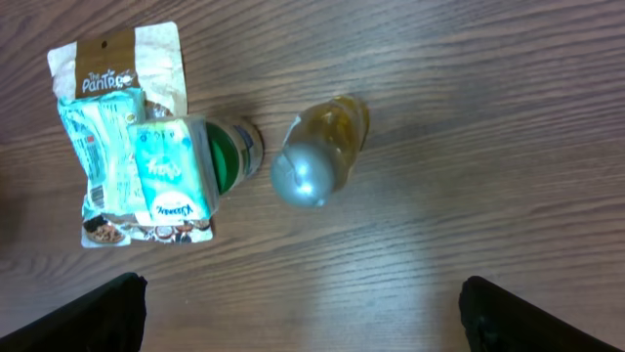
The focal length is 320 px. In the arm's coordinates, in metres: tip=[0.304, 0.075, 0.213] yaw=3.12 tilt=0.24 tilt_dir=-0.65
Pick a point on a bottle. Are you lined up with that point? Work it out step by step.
Bottle: at (313, 162)
Spot straight below the gripper: (356, 147)
Offset right in the picture ~ -0.010 m
Offset up in the picture ~ 0.025 m (as if seen from straight overhead; perspective puts the point's pixel below the landing spot)
Picture right, in the arm's axes = (cos(yaw), sin(yaw)) = (cos(3.12), sin(3.12)) = (-1.000, 0.022)
Picture up, in the arm's axes = (-sin(yaw), cos(yaw)) = (-0.022, -1.000)
Move = offset right * picture right + offset up * picture up = -0.010 * (-1.000, 0.022) + 0.025 * (-0.022, -1.000) = (0.009, -0.025) m
New position = tip + move = (0.304, 0.075) + (0.009, -0.025) = (0.313, 0.050) m
Length of the move = sqrt(0.009**2 + (-0.025)**2) = 0.027 m
Lined up (within 0.02 m)? 0.027 >= 0.02, so no
